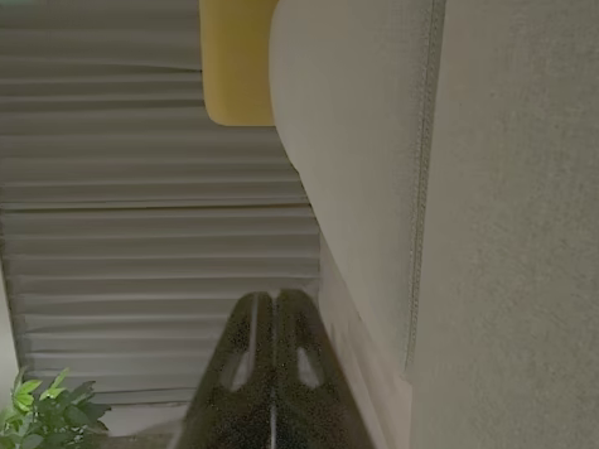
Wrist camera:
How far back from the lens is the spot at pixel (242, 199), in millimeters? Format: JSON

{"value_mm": 3813}

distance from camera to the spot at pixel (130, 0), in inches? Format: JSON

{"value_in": 135.2}

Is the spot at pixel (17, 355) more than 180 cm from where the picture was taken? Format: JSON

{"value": true}

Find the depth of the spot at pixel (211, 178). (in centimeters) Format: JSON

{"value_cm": 376.0}

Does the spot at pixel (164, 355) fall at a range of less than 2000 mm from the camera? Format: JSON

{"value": false}

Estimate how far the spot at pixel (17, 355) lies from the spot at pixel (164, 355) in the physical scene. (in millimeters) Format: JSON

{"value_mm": 931}

